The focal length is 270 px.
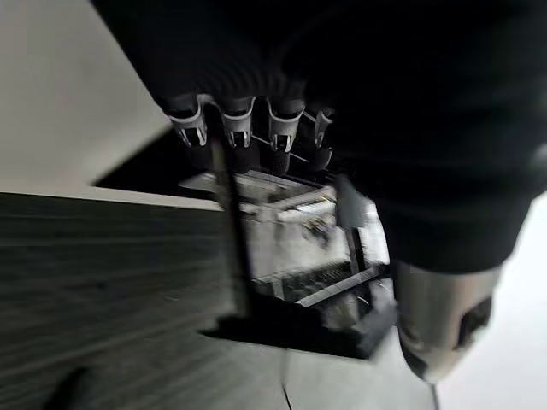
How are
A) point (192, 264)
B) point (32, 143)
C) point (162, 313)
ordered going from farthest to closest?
point (192, 264), point (162, 313), point (32, 143)

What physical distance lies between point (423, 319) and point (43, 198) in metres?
0.753

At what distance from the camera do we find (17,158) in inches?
15.51

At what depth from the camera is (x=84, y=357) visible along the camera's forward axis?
0.601m

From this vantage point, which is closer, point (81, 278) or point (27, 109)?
point (27, 109)

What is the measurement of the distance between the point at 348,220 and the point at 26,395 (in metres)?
0.733

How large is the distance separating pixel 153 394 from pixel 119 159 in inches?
24.36

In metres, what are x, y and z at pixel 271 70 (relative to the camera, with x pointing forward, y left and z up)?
(0.062, 0.002, 0.035)

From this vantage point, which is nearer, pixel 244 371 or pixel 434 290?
pixel 434 290

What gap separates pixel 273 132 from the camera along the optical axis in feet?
0.484

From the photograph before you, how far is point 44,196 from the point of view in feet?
1.920

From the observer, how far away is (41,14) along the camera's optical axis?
0.180 metres

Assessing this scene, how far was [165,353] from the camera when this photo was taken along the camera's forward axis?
0.749m

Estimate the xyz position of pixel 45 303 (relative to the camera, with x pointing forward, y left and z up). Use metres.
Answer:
(0.561, 0.494, -0.173)

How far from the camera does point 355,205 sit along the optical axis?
572 millimetres

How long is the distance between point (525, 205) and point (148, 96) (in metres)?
0.335

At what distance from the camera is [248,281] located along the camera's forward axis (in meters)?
0.345
